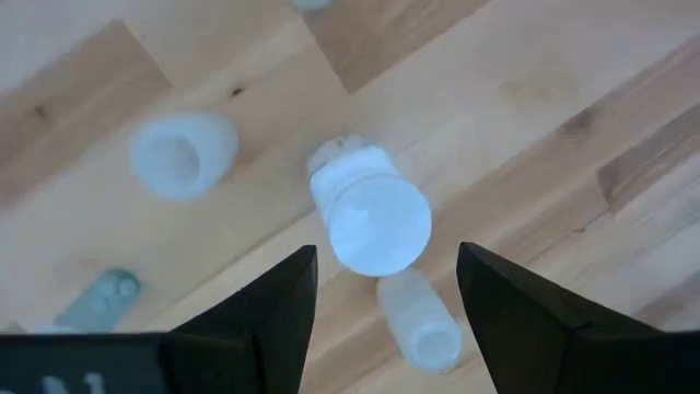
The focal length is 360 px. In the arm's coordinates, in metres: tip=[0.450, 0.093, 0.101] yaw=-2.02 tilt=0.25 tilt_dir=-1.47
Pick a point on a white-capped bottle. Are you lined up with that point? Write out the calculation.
White-capped bottle: at (371, 219)
Spot straight below the gripper: (369, 237)
Offset right in the image ≈ 0.001 m
Offset up in the image ≈ 0.007 m
Image right, in the arm's axes = (cos(yaw), sin(yaw)) = (cos(-2.02), sin(-2.02)) = (-0.434, -0.901)
Image up, in the arm's axes = (-sin(yaw), cos(yaw)) = (0.901, -0.434)
Move = offset right * image right + offset up * image up = 0.001 * (-0.434, -0.901) + 0.007 * (0.901, -0.434) = (0.006, -0.004) m
Target = tip + move = (0.450, 0.093) + (0.006, -0.004) = (0.456, 0.089) m
Length of the move = sqrt(0.006^2 + (-0.004)^2) = 0.007 m
Lined up (within 0.02 m)? 0.007 < 0.02, so yes
